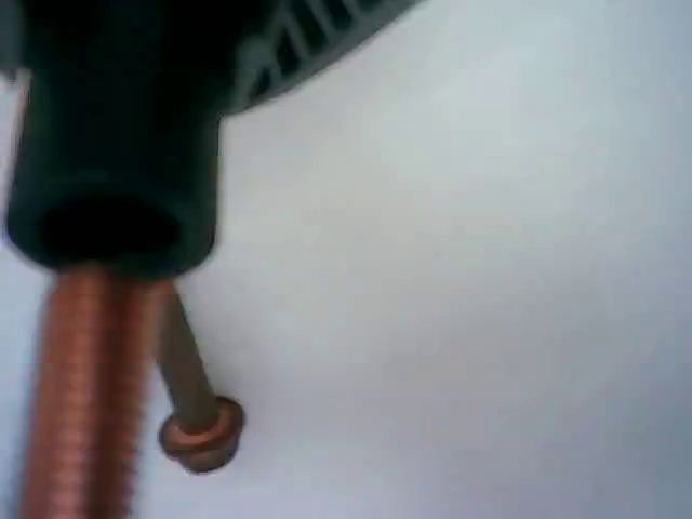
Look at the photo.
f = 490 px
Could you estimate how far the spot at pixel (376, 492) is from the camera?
Somewhere near 18.6 cm.
